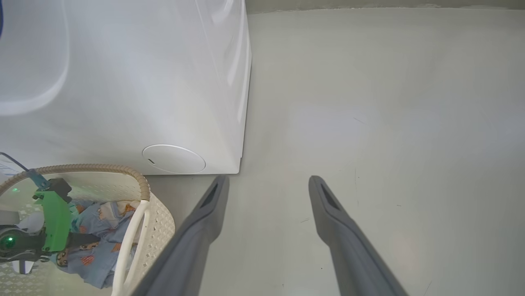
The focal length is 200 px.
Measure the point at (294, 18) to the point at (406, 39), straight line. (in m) The actual distance between the point at (294, 18) and the point at (406, 39) is close to 0.402 meters.
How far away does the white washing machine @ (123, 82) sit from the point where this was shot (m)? From the lens, the white washing machine @ (123, 82) is about 0.216 meters away.
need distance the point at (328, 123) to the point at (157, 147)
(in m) Measured point to point, the point at (328, 123) and the point at (157, 147) are 0.354 meters apart.
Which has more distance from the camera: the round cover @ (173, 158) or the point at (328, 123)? Of the pair the point at (328, 123) and the round cover @ (173, 158), the one farther out is the point at (328, 123).
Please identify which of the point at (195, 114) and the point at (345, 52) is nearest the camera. Comparing how far the point at (195, 114) and the point at (345, 52) are from the camera, the nearer is the point at (195, 114).
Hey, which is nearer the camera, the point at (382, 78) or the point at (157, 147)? Comparing the point at (382, 78) and the point at (157, 147), the smaller distance from the camera belongs to the point at (157, 147).
